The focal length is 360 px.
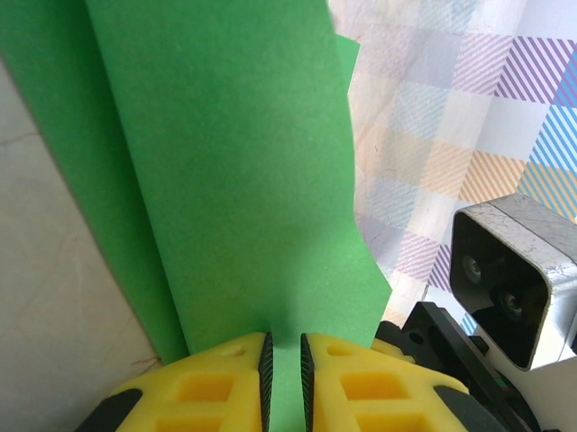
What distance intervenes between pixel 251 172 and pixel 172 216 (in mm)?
18

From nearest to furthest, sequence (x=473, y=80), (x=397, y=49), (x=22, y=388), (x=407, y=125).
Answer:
1. (x=22, y=388)
2. (x=397, y=49)
3. (x=407, y=125)
4. (x=473, y=80)

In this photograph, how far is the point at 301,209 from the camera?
85mm

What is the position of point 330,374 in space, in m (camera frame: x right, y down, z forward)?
(0.009, 0.030, 0.067)

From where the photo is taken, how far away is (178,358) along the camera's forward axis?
83 mm

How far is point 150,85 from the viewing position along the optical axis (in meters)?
0.054

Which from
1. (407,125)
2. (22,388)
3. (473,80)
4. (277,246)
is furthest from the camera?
(473,80)

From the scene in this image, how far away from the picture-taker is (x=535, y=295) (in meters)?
0.096

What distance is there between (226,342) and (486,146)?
1.977ft

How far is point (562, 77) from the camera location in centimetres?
49.6

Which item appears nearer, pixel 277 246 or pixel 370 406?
pixel 370 406

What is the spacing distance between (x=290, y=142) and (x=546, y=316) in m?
0.084

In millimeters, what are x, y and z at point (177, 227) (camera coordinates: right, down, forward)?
(-20, 2, 68)

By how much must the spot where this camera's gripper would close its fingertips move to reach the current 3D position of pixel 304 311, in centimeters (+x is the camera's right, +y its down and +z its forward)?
(0.5, -0.8, 0.7)

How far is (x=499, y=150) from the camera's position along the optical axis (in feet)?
1.825

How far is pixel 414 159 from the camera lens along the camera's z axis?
219 millimetres

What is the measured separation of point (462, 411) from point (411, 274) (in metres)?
0.361

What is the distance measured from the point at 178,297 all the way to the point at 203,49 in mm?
49

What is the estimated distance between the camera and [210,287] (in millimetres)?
79

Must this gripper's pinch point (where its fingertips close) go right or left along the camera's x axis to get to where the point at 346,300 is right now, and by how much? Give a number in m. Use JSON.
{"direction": "right", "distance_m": 0.018}

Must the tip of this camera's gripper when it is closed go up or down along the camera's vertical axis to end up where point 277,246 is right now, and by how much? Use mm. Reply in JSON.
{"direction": "up", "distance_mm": 28}

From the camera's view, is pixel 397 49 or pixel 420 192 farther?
pixel 420 192

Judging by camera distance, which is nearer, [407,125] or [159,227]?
[159,227]

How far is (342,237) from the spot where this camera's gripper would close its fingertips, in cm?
3.4

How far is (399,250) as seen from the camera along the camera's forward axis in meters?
0.285

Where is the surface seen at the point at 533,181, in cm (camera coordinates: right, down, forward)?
(38.7, -5.6, 54.2)
